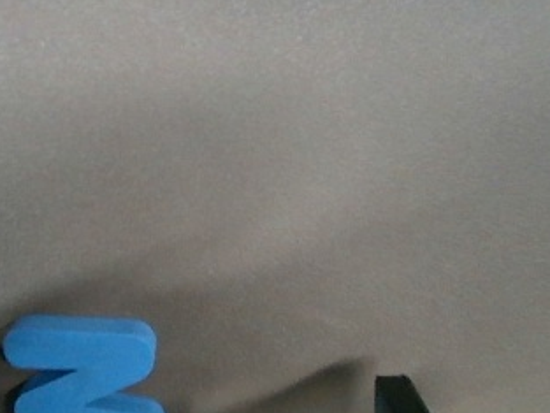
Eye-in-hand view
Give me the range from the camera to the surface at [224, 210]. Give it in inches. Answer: 6 in.
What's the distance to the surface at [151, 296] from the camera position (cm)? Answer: 15 cm.
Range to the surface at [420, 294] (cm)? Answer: 16 cm.
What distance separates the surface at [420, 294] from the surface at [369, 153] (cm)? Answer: 4 cm.
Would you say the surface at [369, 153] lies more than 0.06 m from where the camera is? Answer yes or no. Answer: Yes.
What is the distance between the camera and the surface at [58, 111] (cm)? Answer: 14 cm.
